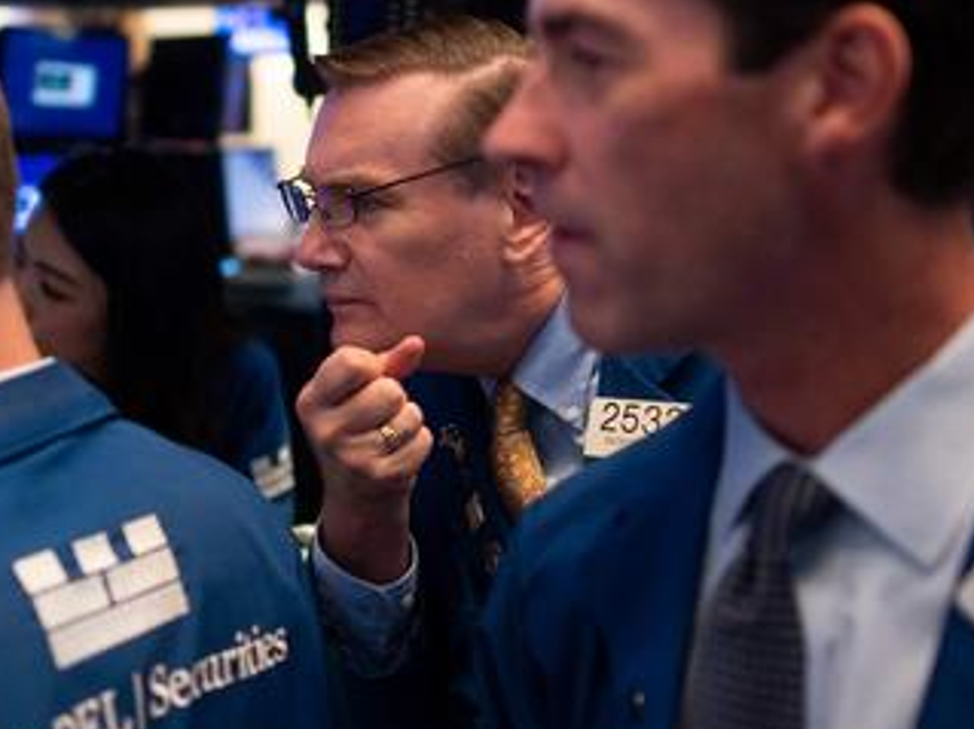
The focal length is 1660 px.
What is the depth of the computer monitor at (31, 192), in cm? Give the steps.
Edge pixels: (56, 153), (16, 233)
Actual size ≈ 25.3 cm
Size in pixels = √((56 - 16)² + (233 - 153)²) = 89 px
Depth = focal length × actual size / size in pixels = 1660 × 25.3 / 89 = 471.9 cm
